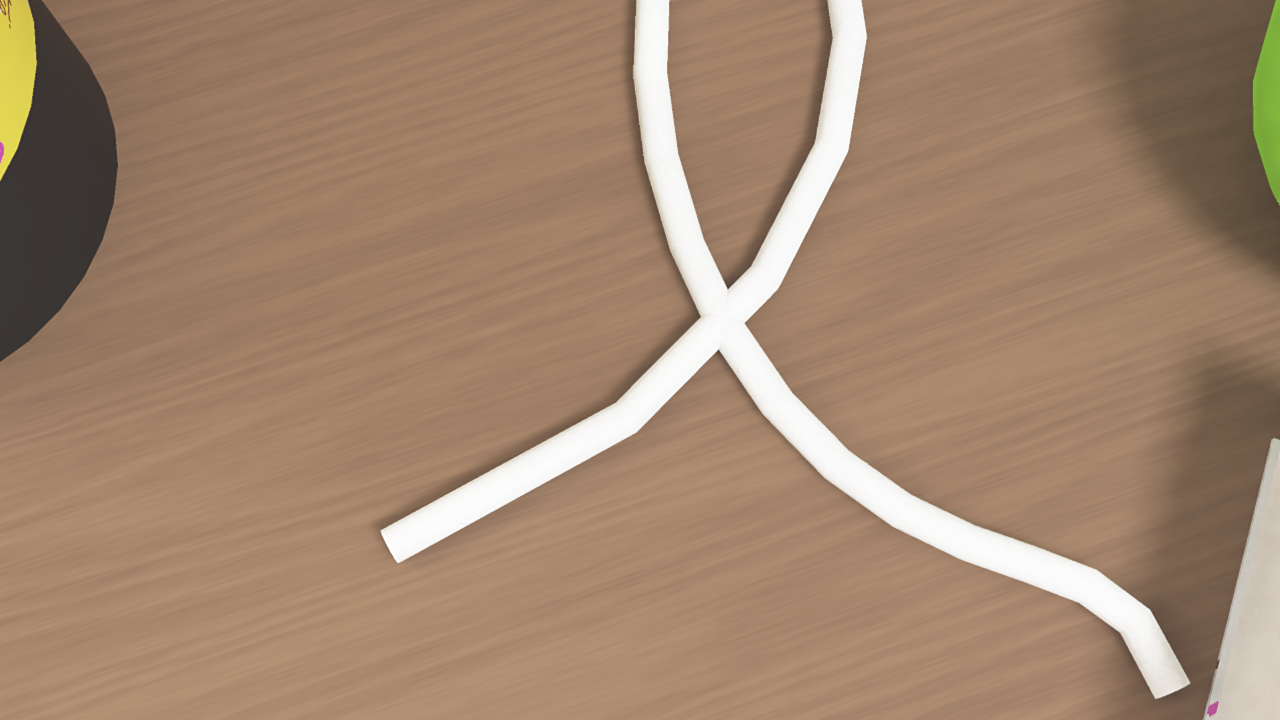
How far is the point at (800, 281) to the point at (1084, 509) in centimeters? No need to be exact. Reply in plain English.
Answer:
Looks like 6 cm.
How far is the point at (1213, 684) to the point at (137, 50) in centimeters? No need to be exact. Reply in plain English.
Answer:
Looks like 23 cm.
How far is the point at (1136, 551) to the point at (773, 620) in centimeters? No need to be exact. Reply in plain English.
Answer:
Looks like 7 cm.
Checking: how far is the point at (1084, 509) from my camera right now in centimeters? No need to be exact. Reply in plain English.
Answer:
I'd say 26 cm.
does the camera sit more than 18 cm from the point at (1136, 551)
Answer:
yes
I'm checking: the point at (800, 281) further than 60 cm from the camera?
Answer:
no
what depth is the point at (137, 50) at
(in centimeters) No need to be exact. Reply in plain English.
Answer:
About 29 cm.
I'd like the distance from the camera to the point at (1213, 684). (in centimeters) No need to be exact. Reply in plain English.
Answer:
It's about 25 cm away.
